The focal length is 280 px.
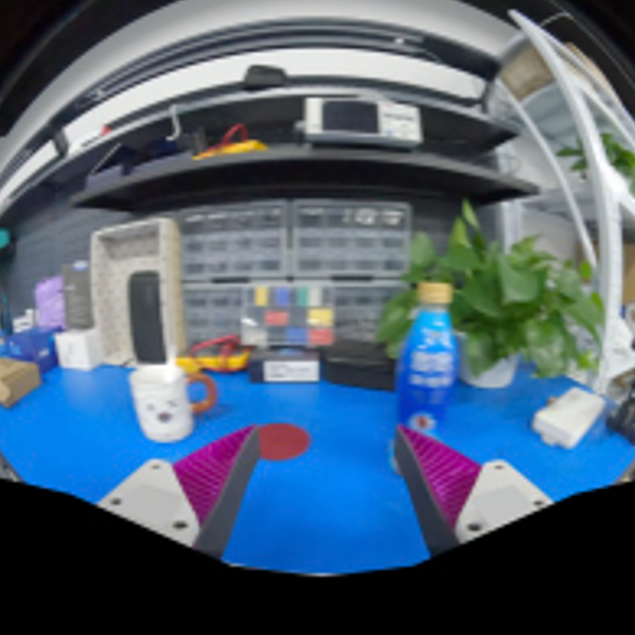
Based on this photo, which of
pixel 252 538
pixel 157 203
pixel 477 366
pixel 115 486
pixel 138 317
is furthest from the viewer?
pixel 157 203

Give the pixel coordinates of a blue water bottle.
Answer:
(434, 356)

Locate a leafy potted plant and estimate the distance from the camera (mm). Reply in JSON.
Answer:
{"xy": [512, 291], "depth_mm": 265}

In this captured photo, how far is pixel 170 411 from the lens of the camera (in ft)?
1.078

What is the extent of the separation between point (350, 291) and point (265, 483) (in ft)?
1.555

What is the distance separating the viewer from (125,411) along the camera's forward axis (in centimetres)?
39.7

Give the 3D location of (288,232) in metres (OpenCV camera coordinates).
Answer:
(-0.068, -0.196, 0.637)

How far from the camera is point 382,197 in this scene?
2.462ft

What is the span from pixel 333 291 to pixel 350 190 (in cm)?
34.0

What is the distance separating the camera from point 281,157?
474 millimetres

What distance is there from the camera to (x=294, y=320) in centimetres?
61.6

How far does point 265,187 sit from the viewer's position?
28.61 inches

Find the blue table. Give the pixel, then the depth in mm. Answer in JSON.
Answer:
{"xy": [324, 444], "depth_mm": 360}

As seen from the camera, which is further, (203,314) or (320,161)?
(203,314)

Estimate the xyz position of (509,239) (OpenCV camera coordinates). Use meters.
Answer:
(0.614, -0.252, 0.733)

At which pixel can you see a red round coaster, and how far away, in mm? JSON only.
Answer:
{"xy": [284, 441], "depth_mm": 367}

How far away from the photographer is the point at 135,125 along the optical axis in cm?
52.1

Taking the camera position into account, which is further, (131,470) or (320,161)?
(320,161)

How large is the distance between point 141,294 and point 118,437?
35.7cm

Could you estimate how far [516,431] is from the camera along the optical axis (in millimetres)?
327

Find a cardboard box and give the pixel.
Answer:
[8, 379]

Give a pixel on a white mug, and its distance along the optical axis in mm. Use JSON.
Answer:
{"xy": [167, 398], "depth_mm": 324}

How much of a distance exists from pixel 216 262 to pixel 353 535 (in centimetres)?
62.4
